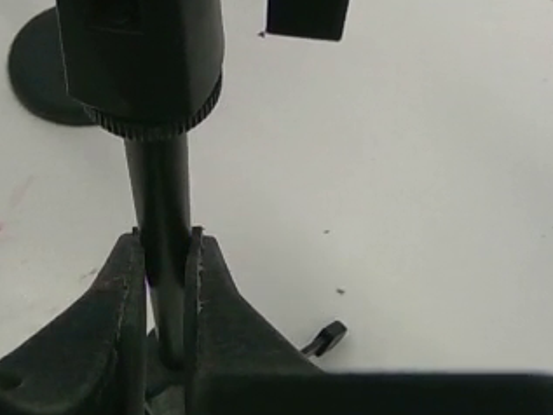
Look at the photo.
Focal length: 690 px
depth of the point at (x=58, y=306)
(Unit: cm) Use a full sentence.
Measured from the camera, the point at (x=58, y=306) is 36 centimeters away.
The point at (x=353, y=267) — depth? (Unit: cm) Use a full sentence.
The camera is separated from the point at (x=353, y=267) by 39 centimeters.
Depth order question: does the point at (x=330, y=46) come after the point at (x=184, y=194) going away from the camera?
Yep.
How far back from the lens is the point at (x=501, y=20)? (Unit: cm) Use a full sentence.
Relative to the camera, the point at (x=501, y=20) sits at a depth of 51 centimeters.
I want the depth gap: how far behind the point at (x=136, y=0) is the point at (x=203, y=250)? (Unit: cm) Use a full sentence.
The distance from the camera to the point at (x=203, y=250) minus the distance to the point at (x=136, y=0) comes out to 5 centimeters.
